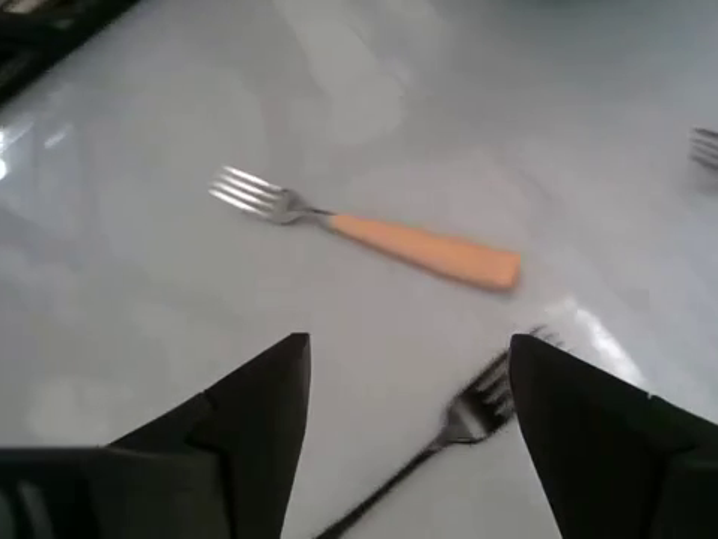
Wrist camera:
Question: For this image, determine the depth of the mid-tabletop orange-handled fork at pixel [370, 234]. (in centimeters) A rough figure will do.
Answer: The depth is 28 cm.

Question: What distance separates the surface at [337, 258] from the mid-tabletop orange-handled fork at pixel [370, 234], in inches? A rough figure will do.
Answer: Straight line: 1 in.

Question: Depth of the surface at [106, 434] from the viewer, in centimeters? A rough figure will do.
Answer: Looks like 30 cm.

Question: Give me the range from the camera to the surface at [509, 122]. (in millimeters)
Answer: Looks like 283 mm.

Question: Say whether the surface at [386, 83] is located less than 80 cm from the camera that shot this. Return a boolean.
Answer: True

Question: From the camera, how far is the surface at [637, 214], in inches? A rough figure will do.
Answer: It's 10 in away.

